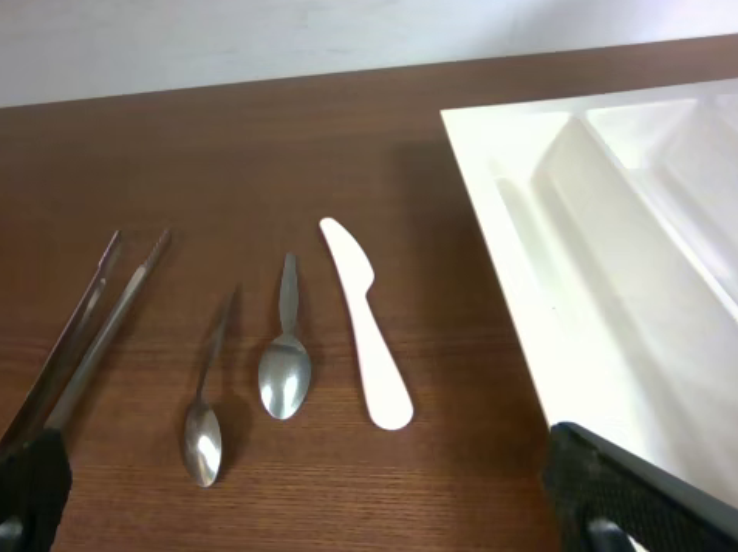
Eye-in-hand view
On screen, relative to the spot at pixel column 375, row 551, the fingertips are higher.
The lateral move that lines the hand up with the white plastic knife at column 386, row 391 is 41 millimeters to the right.
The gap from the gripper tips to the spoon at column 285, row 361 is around 179 millimeters.
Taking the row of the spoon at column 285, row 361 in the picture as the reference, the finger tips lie below it.
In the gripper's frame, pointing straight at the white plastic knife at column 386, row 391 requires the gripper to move down.
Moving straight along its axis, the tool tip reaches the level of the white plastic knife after 140 millimeters.
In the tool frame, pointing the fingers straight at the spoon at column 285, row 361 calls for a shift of 13 millimeters to the left and 90 millimeters down.
